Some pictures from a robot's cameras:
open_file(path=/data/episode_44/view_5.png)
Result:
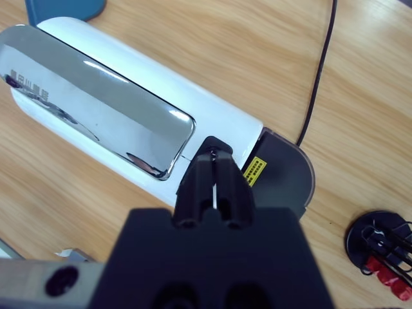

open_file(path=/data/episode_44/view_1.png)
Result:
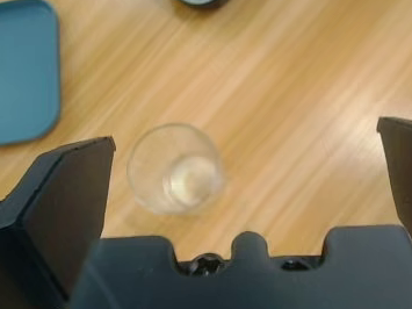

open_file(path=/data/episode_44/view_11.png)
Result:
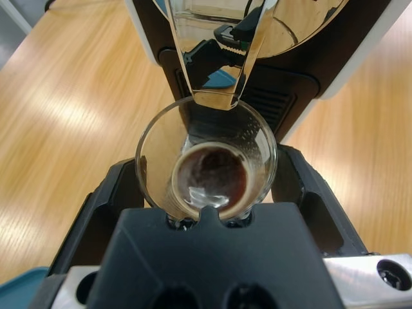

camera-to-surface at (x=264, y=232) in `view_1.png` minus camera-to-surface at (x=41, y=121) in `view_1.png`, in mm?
About -73 mm
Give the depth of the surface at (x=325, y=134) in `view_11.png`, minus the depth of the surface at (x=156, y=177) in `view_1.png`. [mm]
-143 mm
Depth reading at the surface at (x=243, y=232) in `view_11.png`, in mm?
About 51 mm
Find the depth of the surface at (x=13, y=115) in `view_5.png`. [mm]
About 400 mm
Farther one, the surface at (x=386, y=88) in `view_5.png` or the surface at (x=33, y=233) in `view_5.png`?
The surface at (x=33, y=233) in `view_5.png`
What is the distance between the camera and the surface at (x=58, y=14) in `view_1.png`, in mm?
About 420 mm
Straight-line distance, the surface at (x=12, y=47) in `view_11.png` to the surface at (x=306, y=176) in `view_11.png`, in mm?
About 2223 mm
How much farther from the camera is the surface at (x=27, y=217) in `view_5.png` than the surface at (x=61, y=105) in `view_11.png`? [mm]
172 mm
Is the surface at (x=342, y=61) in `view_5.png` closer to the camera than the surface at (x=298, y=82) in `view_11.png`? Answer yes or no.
No
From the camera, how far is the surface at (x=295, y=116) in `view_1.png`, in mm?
About 336 mm
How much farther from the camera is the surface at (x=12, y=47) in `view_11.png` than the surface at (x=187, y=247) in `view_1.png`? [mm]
1044 mm
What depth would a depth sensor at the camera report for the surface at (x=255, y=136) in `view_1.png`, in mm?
About 341 mm
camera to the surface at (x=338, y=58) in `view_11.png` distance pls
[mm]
About 75 mm
